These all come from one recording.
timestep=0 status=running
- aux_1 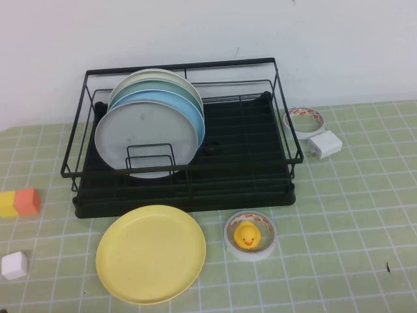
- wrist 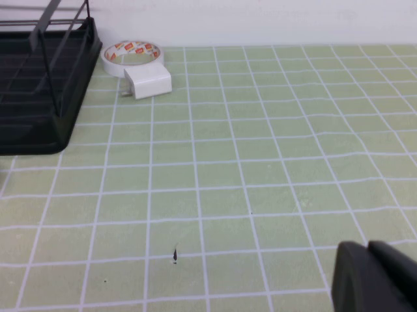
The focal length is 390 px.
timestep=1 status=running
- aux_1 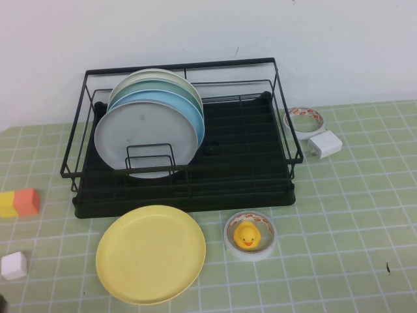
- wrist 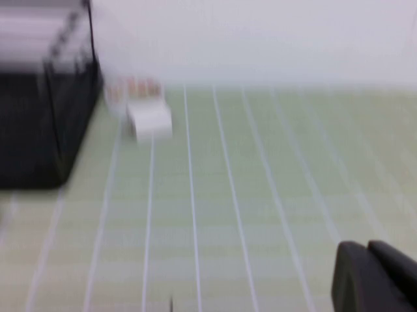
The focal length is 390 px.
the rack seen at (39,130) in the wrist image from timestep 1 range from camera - 20.8 inches
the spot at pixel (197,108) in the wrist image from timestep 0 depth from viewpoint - 21.1 inches
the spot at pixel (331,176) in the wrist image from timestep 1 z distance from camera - 20.5 inches
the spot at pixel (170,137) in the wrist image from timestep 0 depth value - 19.0 inches
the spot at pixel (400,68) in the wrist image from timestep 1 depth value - 28.6 inches
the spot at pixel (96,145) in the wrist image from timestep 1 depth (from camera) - 21.5 inches
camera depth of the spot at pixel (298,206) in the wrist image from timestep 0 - 15.8 inches
